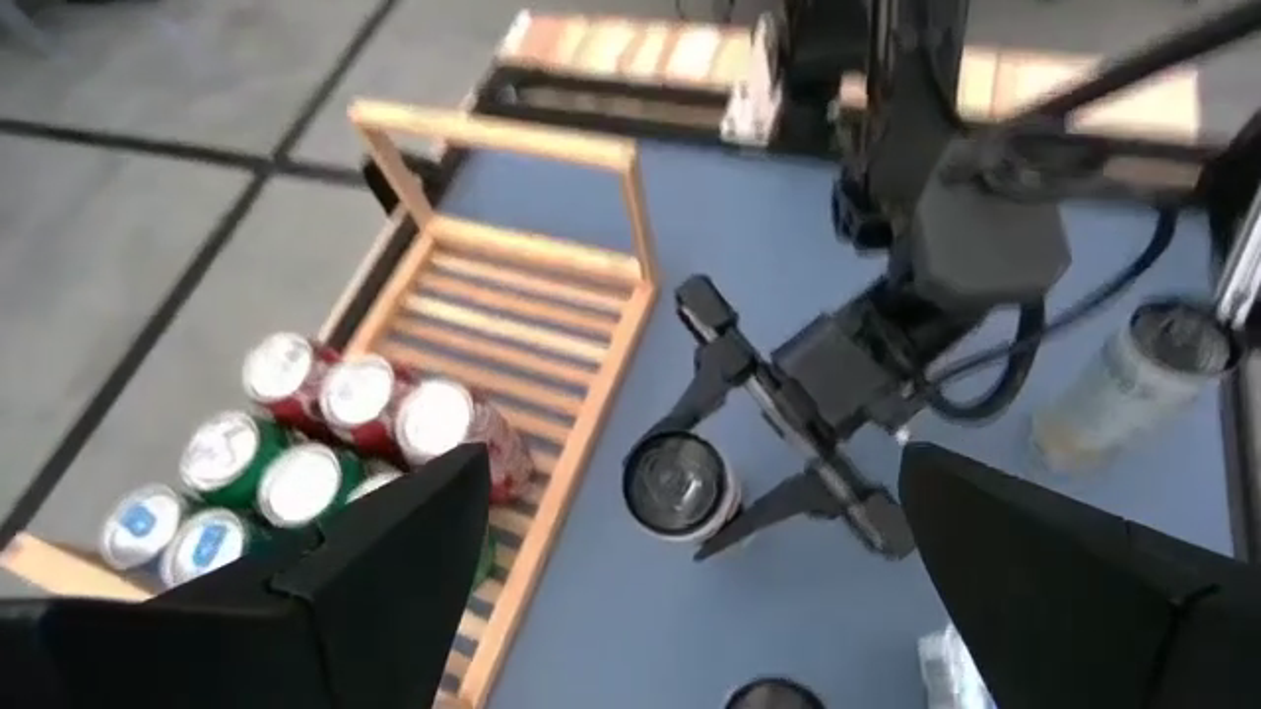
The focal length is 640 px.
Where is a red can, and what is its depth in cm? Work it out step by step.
Position in the image: (290, 361)
Endpoints: (281, 423), (296, 334)
Size in pixels = √((296 - 281)² + (423 - 334)²) = 90 px
Actual size ≈ 6.6 cm
Distance = focal length · actual size / size in pixels = 640 · 6.6 / 90 = 46.9 cm
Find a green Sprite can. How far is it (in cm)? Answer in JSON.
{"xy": [312, 475], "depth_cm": 40.8}
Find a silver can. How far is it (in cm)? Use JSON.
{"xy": [146, 515], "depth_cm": 40.0}
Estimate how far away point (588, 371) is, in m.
0.561
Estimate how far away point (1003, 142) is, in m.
0.281
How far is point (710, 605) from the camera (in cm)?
45.7
